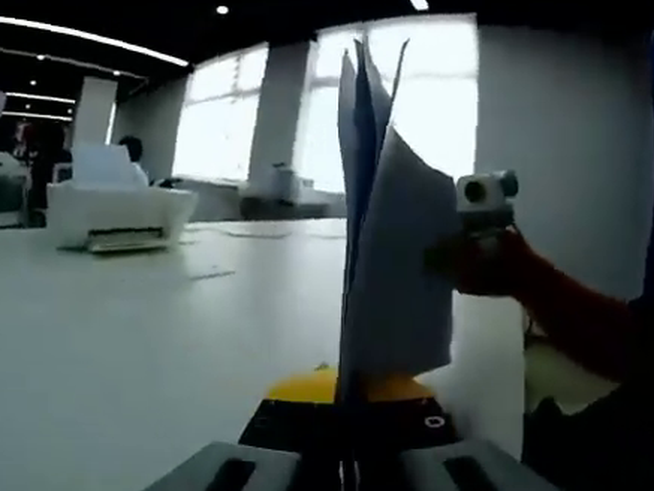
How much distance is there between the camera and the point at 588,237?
1772mm

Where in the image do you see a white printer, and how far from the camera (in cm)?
[117,213], 66.6 cm

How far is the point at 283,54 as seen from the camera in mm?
3038

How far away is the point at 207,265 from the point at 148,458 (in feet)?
1.76

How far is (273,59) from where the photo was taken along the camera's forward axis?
311.9 centimetres

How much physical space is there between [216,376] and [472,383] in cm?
27.9

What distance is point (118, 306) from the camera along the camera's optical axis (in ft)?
1.25

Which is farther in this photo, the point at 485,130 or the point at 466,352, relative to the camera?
the point at 485,130

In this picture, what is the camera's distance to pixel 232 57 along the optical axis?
3.56 meters

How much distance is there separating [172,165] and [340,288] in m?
4.56

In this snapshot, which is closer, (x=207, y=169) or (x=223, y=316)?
(x=223, y=316)

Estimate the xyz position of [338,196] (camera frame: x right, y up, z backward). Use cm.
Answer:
(11.0, 44.6, -288.3)

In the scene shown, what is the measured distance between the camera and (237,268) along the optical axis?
0.67 meters

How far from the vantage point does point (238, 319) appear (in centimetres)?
43.0

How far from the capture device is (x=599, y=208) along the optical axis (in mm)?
1704

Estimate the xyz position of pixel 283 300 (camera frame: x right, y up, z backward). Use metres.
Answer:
(-0.074, -0.094, -0.534)

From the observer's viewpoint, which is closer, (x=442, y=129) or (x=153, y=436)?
(x=153, y=436)

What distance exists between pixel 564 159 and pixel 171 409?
2609 millimetres

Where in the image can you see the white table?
[105,357]
